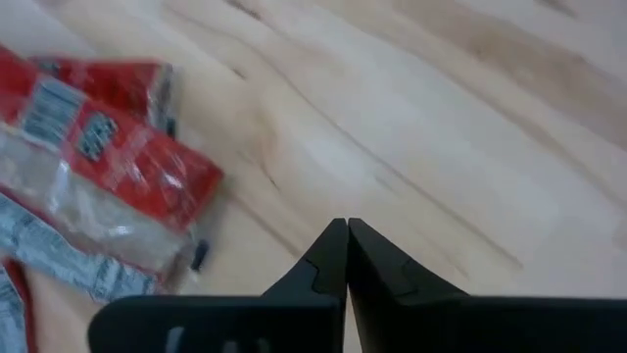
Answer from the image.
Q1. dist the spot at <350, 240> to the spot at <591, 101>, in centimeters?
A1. 17.1 centimeters

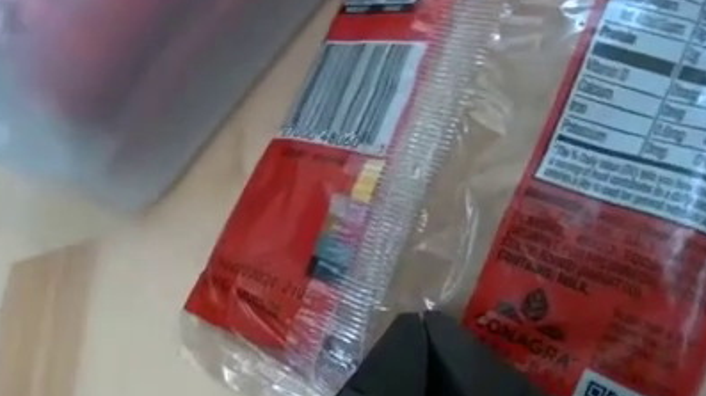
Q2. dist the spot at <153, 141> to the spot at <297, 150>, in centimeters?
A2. 5.3 centimeters

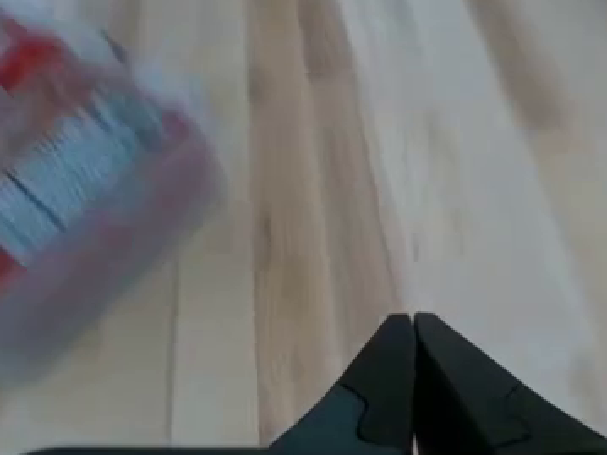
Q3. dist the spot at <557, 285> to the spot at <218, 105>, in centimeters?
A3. 25.0 centimeters

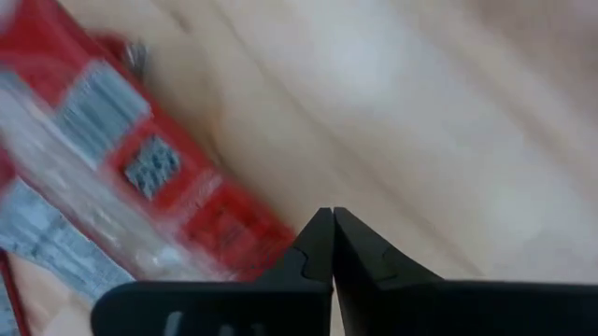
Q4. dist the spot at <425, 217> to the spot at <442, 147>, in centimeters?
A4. 3.4 centimeters

